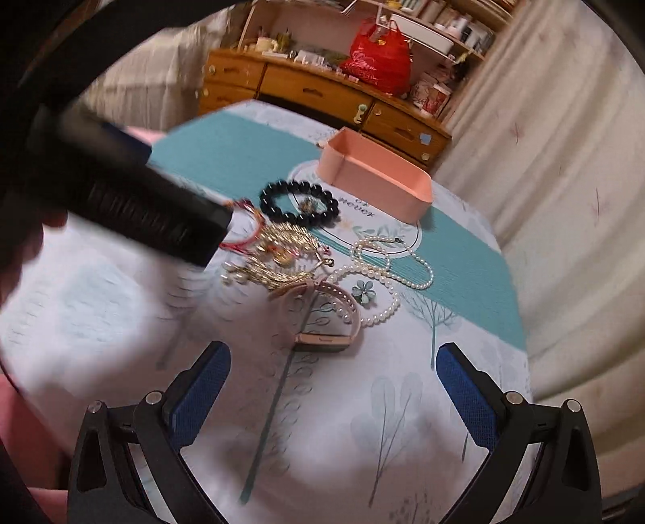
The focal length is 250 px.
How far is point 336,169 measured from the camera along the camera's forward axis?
32.1 cm

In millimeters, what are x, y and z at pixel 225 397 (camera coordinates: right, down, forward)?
(-72, 85, 146)

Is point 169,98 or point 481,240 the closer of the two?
point 481,240

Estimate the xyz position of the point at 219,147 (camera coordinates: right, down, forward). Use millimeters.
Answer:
(-164, -188, 305)

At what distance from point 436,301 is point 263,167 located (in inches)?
11.21

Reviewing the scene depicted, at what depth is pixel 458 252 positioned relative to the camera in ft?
1.230

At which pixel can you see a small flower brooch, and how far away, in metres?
[364, 290], 0.246 metres

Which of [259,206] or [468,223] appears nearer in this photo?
[259,206]

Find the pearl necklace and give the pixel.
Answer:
(387, 274)

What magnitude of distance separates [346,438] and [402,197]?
300mm

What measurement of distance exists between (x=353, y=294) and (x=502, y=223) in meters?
0.551

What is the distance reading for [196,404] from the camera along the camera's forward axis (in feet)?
0.238

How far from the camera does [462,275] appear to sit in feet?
1.117

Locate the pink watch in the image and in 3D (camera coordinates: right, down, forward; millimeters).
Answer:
(323, 323), at (-6, 41, 208)

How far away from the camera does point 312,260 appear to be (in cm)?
24.4

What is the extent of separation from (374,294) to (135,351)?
22.4 cm

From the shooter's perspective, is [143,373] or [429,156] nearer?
[143,373]

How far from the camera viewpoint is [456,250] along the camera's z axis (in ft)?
1.234

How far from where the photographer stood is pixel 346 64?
0.913 meters

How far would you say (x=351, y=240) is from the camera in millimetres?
285
